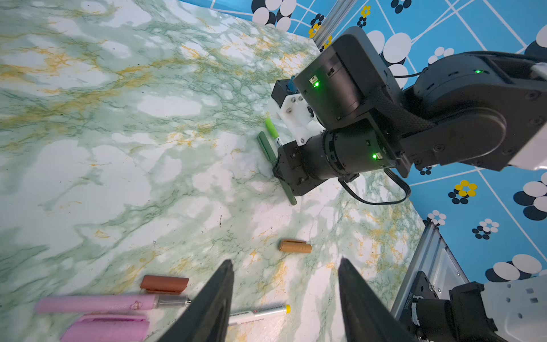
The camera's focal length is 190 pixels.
> In this wrist-camera shot, is the pink pen seen at (x=141, y=302) to the right or the left of the green pen seen at (x=270, y=126)?
A: right
B: left
B
> Find the green pen seen at (x=270, y=126) in the image. Is the redder brown cap seen at (x=156, y=284) to the right or left of it?
A: right
B: left
B
> To head to the redder brown cap seen at (x=156, y=284), should the green pen seen at (x=270, y=126) move down or up in the image?
A: up
B: down
B
> Using the green pen seen at (x=270, y=126) as the origin, is the pink pen seen at (x=141, y=302) up or down along the image's vertical axis?
A: down
B: up
A
> To end up at the pink pen seen at (x=141, y=302), does the green pen seen at (x=270, y=126) have to move farther from the camera or closer to it?
A: farther
B: closer
B
